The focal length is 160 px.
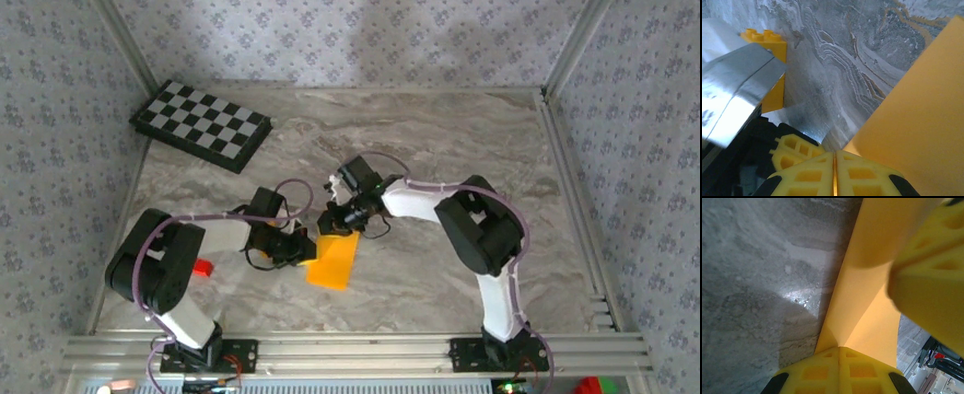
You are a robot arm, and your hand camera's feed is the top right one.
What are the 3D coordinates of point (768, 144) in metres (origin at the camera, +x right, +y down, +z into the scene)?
(-0.047, 0.034, 0.116)

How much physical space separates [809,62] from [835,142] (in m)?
0.07

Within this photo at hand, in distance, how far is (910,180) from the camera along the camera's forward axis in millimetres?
83

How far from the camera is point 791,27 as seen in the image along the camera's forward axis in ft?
0.46

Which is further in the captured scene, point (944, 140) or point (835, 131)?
point (835, 131)

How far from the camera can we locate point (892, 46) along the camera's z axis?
3.11 inches

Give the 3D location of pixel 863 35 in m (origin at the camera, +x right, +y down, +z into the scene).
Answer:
(0.017, -0.035, 0.089)

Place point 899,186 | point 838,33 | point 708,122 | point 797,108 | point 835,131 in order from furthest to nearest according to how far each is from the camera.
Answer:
point 797,108 > point 835,131 > point 838,33 > point 708,122 > point 899,186

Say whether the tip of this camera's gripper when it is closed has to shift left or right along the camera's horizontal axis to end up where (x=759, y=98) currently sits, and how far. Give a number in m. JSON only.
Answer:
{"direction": "left", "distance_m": 0.034}

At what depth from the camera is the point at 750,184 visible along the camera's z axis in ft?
0.34

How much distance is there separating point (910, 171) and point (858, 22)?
0.09 meters

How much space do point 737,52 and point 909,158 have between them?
9.8cm

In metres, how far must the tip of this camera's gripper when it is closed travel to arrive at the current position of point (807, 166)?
0.03

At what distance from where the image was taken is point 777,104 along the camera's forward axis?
0.18m

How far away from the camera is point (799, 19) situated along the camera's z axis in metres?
0.13

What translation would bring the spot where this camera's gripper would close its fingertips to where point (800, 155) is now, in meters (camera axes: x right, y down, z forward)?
(-0.026, 0.009, 0.028)

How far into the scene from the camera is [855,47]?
0.10 metres

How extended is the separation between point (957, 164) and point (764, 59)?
101 mm

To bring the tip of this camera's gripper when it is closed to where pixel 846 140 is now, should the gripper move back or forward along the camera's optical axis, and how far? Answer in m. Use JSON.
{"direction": "forward", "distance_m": 0.026}

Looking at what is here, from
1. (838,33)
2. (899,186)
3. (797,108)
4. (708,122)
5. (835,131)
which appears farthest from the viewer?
(797,108)

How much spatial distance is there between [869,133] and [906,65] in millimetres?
44

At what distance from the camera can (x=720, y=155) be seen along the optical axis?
95mm

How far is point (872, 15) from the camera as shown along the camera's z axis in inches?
3.26

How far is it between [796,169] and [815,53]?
0.278 ft

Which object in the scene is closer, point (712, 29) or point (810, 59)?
point (712, 29)

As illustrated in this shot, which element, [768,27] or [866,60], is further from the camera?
[768,27]

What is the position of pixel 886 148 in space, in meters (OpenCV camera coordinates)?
(0.030, 0.028, 0.090)
